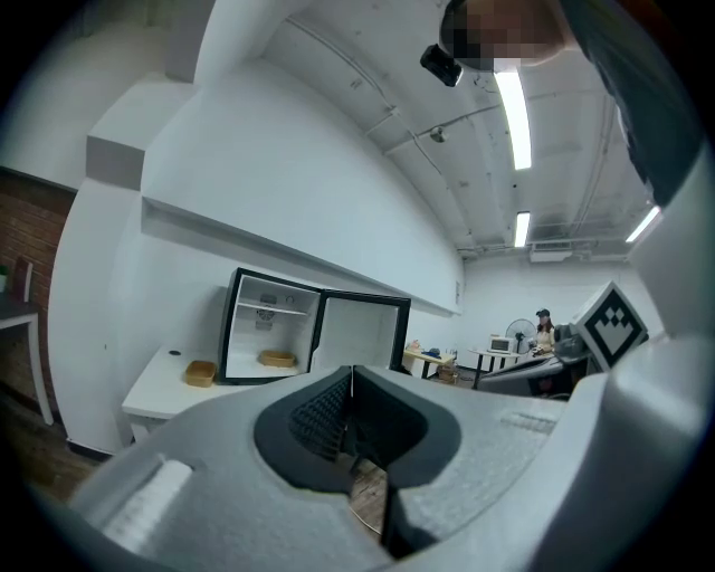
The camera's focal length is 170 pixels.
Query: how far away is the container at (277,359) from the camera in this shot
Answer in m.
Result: Roughly 0.77 metres.
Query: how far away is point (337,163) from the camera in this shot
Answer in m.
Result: Roughly 1.29 metres.
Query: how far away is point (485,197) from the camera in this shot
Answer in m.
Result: Roughly 2.32 metres.
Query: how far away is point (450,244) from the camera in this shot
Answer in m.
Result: Roughly 3.46 metres.
